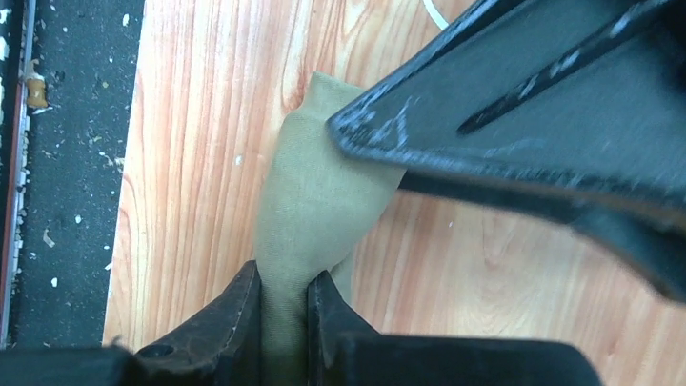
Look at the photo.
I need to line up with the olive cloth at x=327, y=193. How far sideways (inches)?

right by 0.5

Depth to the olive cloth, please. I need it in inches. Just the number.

5.0

